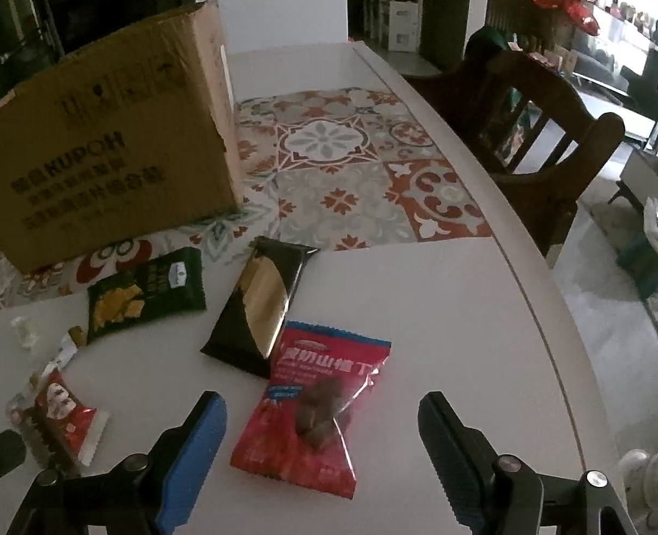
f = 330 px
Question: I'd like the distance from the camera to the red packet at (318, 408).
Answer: The scene depth at the red packet at (318, 408) is 136 mm.

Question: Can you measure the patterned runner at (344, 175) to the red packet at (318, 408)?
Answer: A string stretched from the patterned runner at (344, 175) to the red packet at (318, 408) would measure 189 mm.

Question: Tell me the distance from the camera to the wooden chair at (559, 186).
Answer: The depth of the wooden chair at (559, 186) is 317 mm.

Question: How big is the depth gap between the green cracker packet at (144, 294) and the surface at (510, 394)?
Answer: Relative to the surface at (510, 394), the green cracker packet at (144, 294) is further back by 36 mm.

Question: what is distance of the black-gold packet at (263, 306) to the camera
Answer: The estimated depth of the black-gold packet at (263, 306) from the camera is 175 mm.

